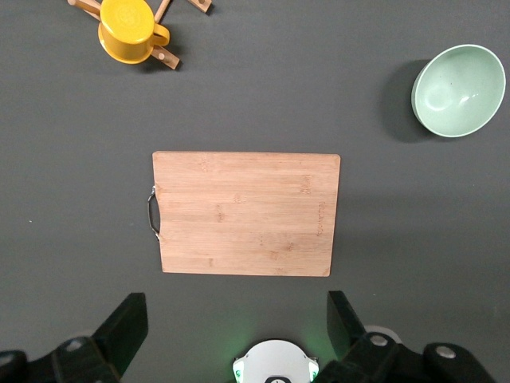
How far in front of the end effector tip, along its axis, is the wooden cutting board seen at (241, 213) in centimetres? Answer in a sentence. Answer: Along the gripper's pointing direction, the wooden cutting board lies ahead of the fingertips by 40.7 cm.
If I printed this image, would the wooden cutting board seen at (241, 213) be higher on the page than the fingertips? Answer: Yes.
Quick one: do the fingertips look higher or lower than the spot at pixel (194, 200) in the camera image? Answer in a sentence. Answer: The fingertips are lower in the camera image.
